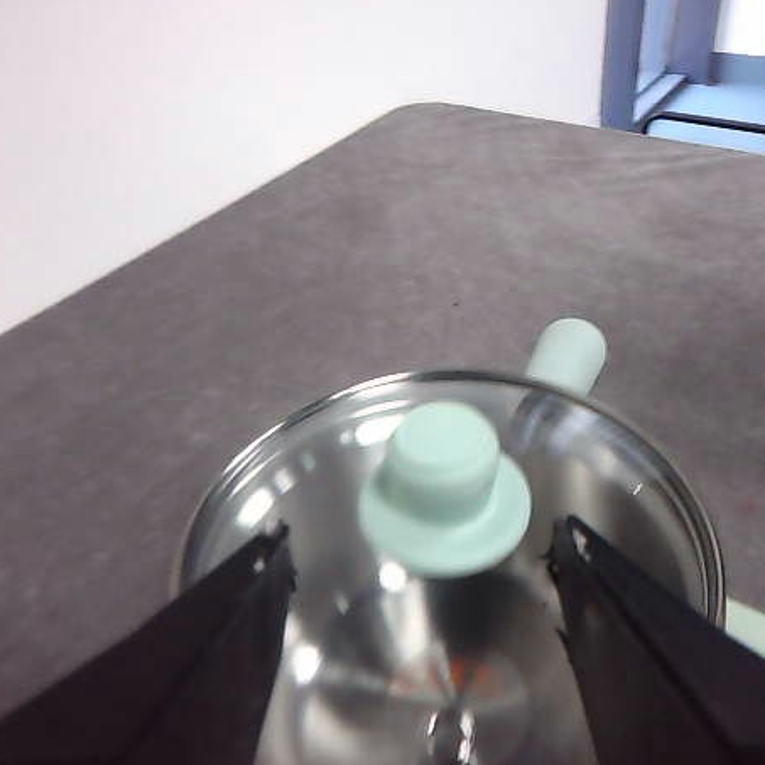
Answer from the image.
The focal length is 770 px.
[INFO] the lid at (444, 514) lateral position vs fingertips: Right 5 millimetres
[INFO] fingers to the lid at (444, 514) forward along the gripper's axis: 75 millimetres
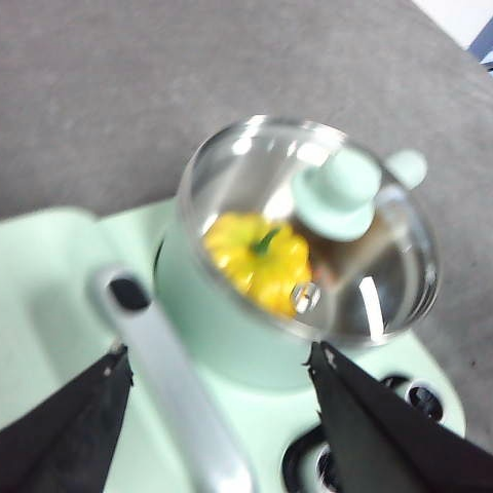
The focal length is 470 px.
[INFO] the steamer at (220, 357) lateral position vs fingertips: Left 2 millimetres
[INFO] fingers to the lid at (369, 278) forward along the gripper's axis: 184 millimetres
